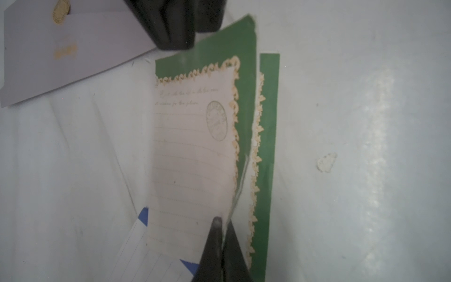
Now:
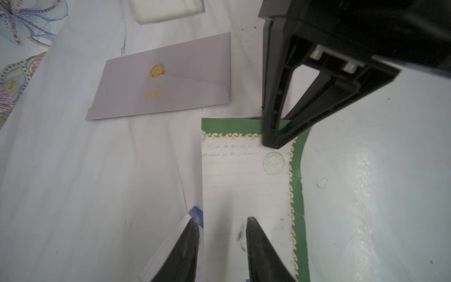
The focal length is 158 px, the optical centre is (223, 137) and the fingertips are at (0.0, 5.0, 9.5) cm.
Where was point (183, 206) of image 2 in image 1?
[131, 209]
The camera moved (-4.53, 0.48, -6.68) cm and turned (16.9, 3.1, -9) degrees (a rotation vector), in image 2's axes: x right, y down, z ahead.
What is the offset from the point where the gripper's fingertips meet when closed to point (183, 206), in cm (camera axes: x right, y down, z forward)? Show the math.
Same point in image 1: (131, 209)
Lens distortion: small
With the camera's turn undone = (131, 209) rotated by (-16.9, -3.1, 9) degrees = (82, 259)
Disparity in x = 82 - 183 = -101 px
Pixels from centre = 82 - 223 = -141 px
Depth = (focal length * move right - pixels from centre * move ahead) / disparity = (158 * (-4.53) - (-141) * (-6.68)) / (-101) = (-715.74 - 941.88) / (-101) = -1657.62 / (-101) = 16.4 cm
Right of the camera ≈ -4.1 cm
Down from the camera ≈ 6.7 cm
Offset = (right, down, depth) - fingertips = (-4.1, 6.7, 16.4) - (0.0, 5.0, 9.5) = (-4.1, 1.7, 6.9) cm
If I closed now, would that point be between the fingertips? no
